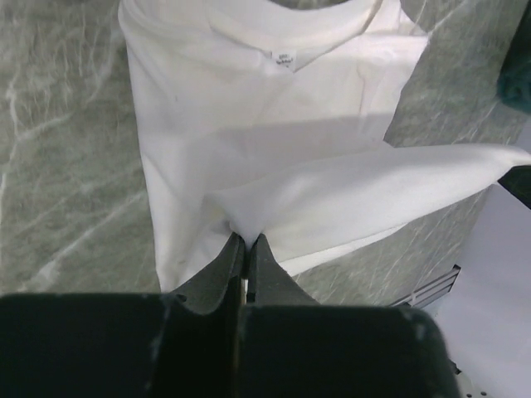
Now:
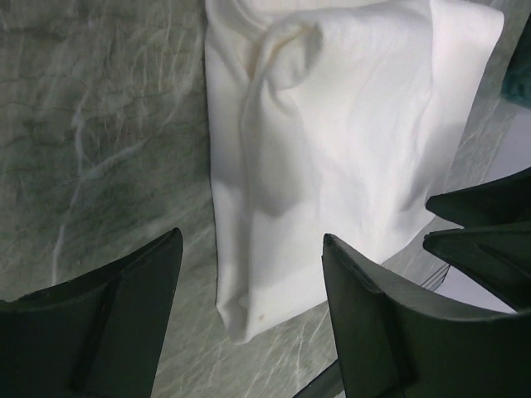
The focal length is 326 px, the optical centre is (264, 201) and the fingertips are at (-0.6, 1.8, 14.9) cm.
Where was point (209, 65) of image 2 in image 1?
[130, 65]
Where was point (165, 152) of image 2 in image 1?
[91, 125]
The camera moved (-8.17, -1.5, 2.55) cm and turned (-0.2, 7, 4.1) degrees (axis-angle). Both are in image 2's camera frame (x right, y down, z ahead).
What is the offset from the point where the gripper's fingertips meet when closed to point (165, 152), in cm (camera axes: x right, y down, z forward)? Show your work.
Same point in image 1: (91, 125)
Lens distortion: small
With the camera's turn undone = (91, 125) rotated by (0.2, -7, -4.1) degrees = (30, 133)
Shift in x = 30 - 165 = -135 px
Pixels from centre = 30 - 264 = -234 px
Depth = (focal length * move right - pixels from centre * move ahead) / shift = (326 * (-8.17) - (-234) * 2.55) / (-135) = (-2663.42 - (-596.7)) / (-135) = -2066.72 / (-135) = 15.3 cm
Right of the camera = (x - centre x) * depth / focal length = (165 - 264) * 15.3 / 326 = -4.6 cm
Down from the camera = (y - centre y) * depth / focal length = (152 - 201) * 15.3 / 326 = -2.3 cm
From the fingertips = (right, down, depth) - fingertips = (-4.6, -2.3, 15.3) - (-0.6, 1.8, 14.9) = (-4.0, -4.1, 0.4) cm
Is that point where the fingertips would close? no
